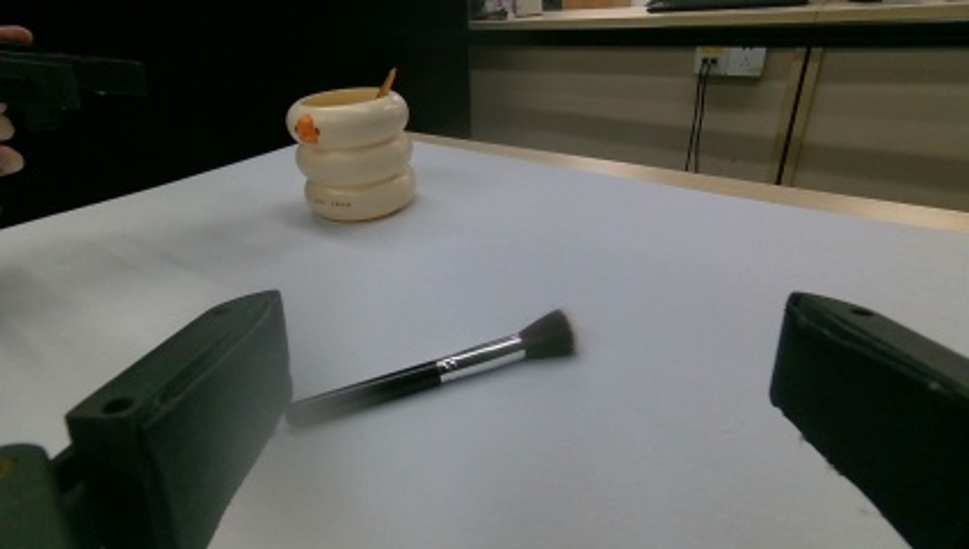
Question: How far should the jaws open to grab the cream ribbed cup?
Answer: 9.8 cm

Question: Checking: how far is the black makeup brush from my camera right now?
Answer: 25.9 cm

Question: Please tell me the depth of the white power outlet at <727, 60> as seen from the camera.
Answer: 130.6 cm

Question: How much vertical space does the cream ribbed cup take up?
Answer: 9.9 cm

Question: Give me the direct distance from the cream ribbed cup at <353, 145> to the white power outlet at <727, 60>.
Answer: 126.5 cm

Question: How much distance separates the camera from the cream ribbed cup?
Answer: 39.8 cm

